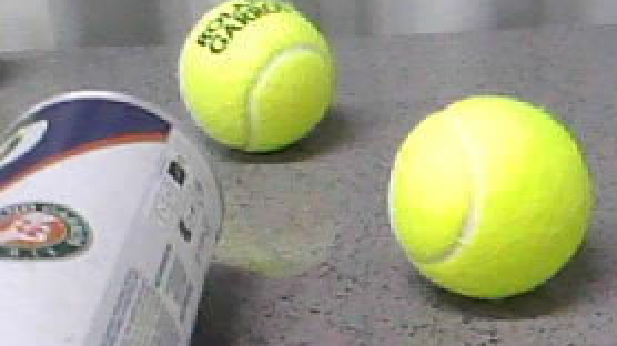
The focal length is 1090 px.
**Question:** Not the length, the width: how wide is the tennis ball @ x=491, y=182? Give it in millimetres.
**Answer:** 65

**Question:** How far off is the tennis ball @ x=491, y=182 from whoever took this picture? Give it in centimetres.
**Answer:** 33.4

